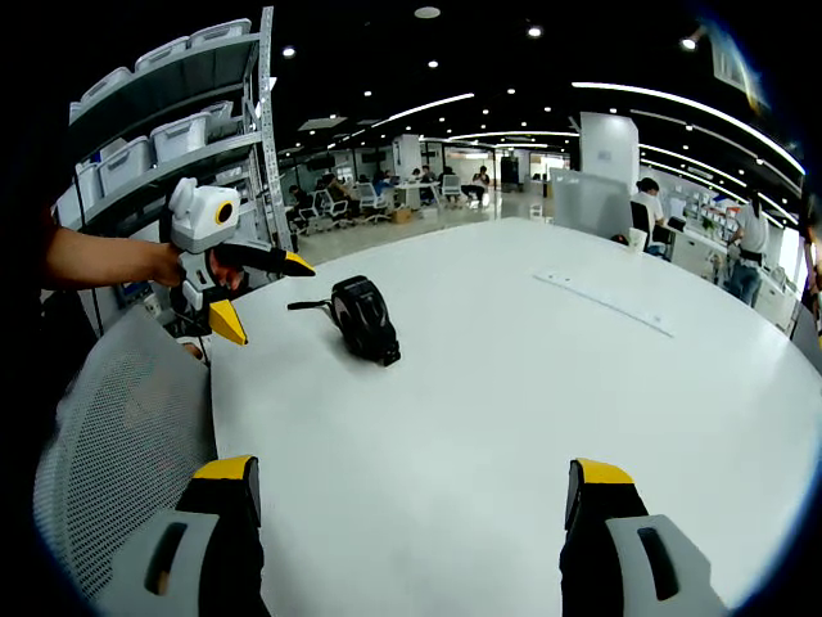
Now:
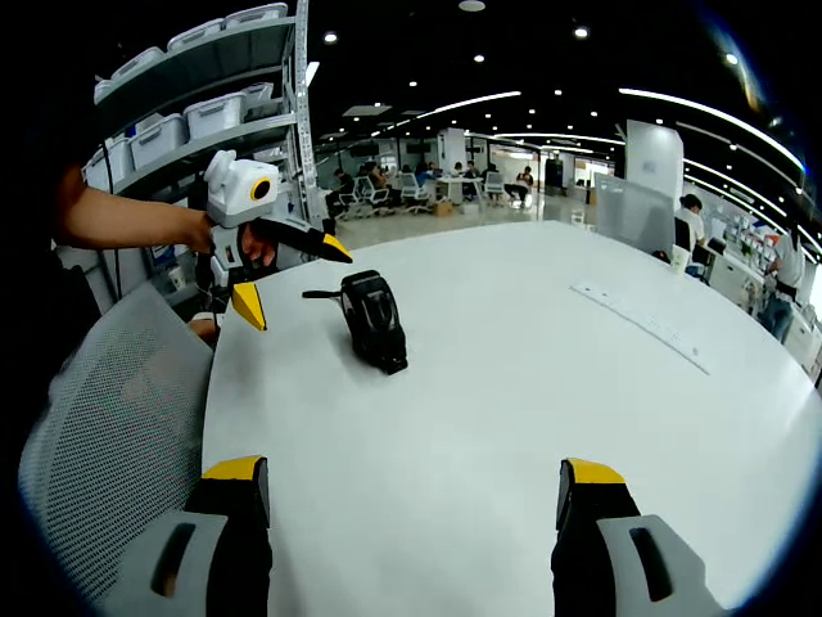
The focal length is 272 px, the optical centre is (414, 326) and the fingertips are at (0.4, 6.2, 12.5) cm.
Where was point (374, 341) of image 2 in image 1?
[369, 336]
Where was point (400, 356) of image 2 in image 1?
[393, 348]
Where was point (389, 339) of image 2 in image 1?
[382, 334]
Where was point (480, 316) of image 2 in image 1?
[458, 310]
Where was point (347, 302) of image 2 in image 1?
[340, 306]
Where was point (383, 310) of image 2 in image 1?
[376, 308]
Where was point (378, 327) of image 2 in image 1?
[372, 324]
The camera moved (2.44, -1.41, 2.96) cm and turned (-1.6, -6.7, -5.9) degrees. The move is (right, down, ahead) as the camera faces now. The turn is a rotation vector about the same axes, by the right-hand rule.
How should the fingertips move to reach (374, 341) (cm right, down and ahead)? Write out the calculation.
In image 1: (369, 336)
Lens distortion: small
With the camera's turn undone = (369, 336) rotated by (1.6, 6.7, 5.9) degrees = (401, 325)
Shift in x = 401 - 374 = 27 px
Pixels from centre = 401 - 414 = -13 px
Depth = (focal length * move right - pixels from centre * move ahead) / shift = (272 * 2.44 - (-13) * 2.96) / 27 = (663.68 - (-38.48)) / 27 = 702.16 / 27 = 26.0 cm
Right of the camera = (x - centre x) * depth / focal length = (374 - 414) * 26.0 / 272 = -3.8 cm
Down from the camera = (y - centre y) * depth / focal length = (341 - 326) * 26.0 / 272 = 1.4 cm
Offset = (right, down, depth) - fingertips = (-3.8, 1.4, 26.0) - (0.4, 6.2, 12.5) = (-4.2, -4.8, 13.5) cm
Would closing now pinch that exact spot? no
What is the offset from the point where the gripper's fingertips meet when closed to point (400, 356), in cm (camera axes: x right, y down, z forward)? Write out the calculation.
In image 1: (393, 348)
Lens distortion: small
With the camera's turn undone = (393, 348) rotated by (1.6, 6.7, 5.9) degrees = (423, 340)
Shift in x = 423 - 400 = 23 px
Pixels from centre = 423 - 414 = 9 px
Depth = (focal length * move right - pixels from centre * move ahead) / shift = (272 * 2.44 - 9 * 2.96) / 23 = (663.68 - 26.64) / 23 = 637.04 / 23 = 27.7 cm
Right of the camera = (x - centre x) * depth / focal length = (400 - 414) * 27.7 / 272 = -1.4 cm
Down from the camera = (y - centre y) * depth / focal length = (356 - 326) * 27.7 / 272 = 3.1 cm
Offset = (right, down, depth) - fingertips = (-1.4, 3.1, 27.7) - (0.4, 6.2, 12.5) = (-1.8, -3.1, 15.2) cm
Would closing now pinch that exact spot? no
